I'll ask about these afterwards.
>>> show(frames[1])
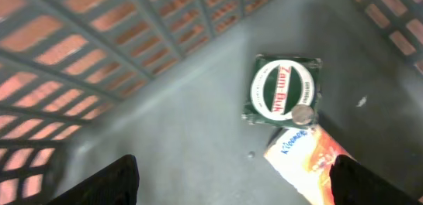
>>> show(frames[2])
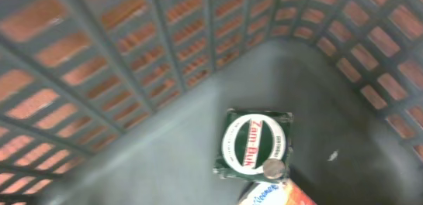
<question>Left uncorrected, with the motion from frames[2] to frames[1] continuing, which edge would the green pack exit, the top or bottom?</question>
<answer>top</answer>
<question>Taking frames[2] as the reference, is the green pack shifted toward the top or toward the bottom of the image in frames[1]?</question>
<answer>toward the top</answer>
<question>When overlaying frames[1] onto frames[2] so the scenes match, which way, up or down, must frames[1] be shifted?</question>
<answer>down</answer>
